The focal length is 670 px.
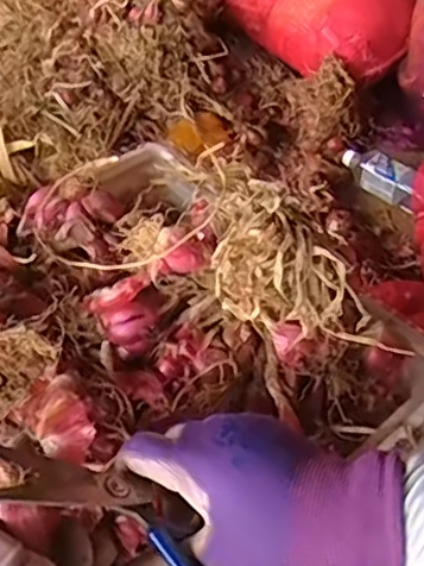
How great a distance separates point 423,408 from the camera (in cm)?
48.6

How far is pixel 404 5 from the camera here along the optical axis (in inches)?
47.68

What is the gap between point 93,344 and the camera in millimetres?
480

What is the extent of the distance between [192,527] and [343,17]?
3.531 feet

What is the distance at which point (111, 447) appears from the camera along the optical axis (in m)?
0.460

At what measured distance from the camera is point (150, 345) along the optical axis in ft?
1.566

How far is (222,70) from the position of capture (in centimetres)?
128.6

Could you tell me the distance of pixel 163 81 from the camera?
4.066ft

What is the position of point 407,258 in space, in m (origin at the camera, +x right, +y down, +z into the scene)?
(0.335, -0.041, 1.121)

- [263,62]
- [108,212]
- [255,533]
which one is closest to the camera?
[255,533]

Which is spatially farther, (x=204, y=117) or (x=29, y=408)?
(x=204, y=117)

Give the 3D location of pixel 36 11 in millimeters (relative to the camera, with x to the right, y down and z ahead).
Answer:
(-349, -539, 1324)

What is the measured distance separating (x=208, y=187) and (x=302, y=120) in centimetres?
87.7

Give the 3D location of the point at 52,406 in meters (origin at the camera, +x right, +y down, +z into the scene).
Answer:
(-0.102, 0.079, 0.442)

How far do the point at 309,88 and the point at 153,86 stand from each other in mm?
296

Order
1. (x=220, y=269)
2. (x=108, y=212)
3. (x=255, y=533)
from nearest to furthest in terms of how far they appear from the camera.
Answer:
1. (x=255, y=533)
2. (x=220, y=269)
3. (x=108, y=212)

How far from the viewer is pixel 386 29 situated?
1.199 metres

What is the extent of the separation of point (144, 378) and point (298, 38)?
3.186ft

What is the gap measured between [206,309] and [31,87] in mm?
872

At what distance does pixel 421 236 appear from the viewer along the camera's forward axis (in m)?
1.083

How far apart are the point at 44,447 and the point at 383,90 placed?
1.074m

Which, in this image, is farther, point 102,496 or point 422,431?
point 422,431

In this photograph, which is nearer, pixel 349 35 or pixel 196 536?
pixel 196 536
